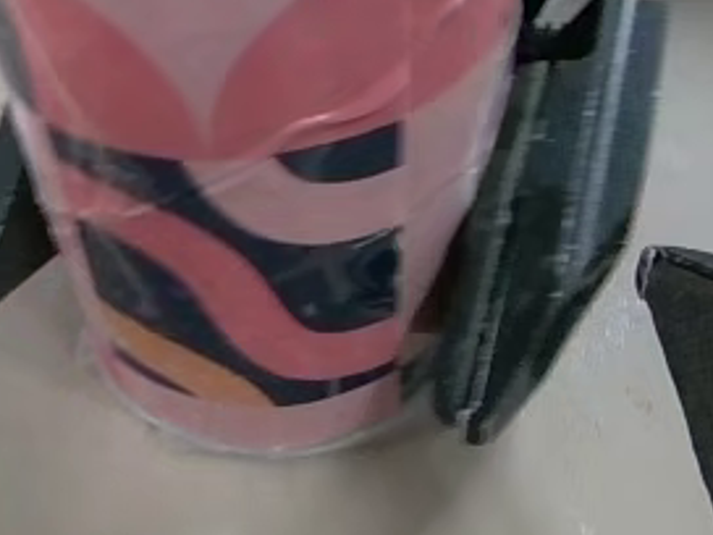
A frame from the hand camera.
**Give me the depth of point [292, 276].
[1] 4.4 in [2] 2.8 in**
1

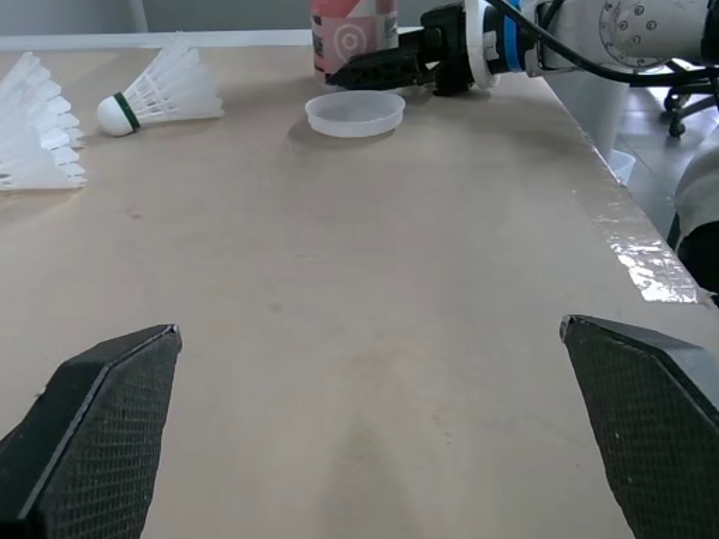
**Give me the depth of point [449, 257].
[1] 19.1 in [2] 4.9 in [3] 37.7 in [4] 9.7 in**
4

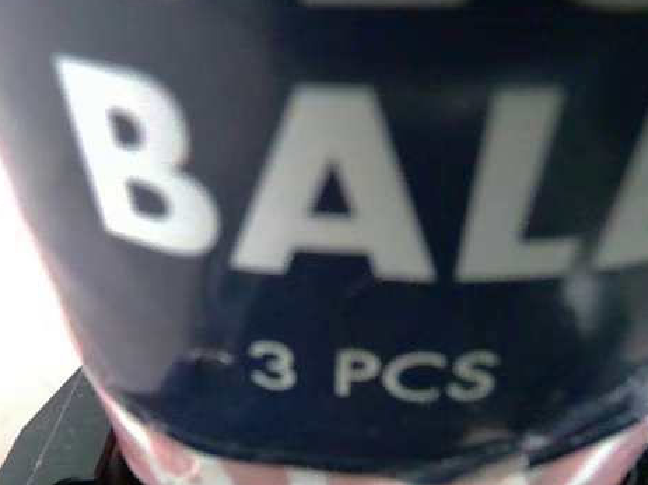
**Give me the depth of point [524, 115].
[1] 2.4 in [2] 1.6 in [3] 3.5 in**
2

